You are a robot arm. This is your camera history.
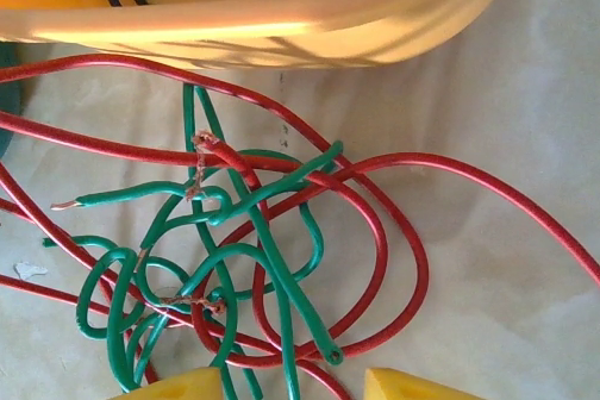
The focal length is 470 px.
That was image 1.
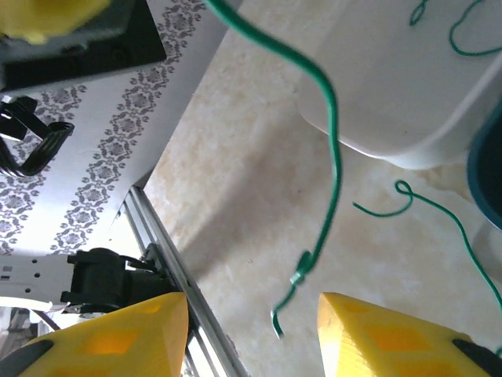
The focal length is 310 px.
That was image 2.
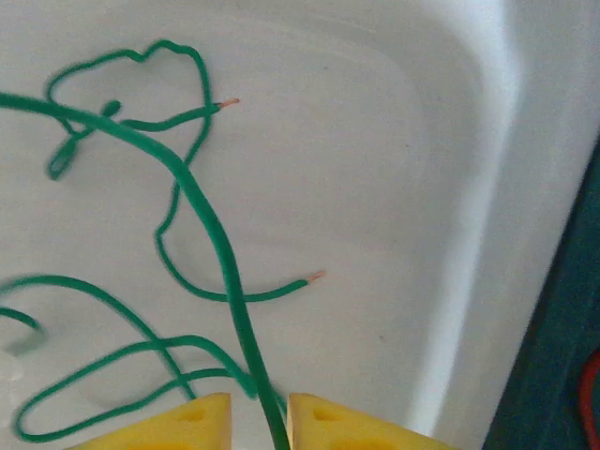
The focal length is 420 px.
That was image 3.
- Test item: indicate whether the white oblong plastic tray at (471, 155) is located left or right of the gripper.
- Right
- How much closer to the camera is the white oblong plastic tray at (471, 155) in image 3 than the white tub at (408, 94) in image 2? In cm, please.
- 17.3 cm
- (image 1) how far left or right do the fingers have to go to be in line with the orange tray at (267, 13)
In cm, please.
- Left 0.5 cm
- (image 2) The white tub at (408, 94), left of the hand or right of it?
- Right
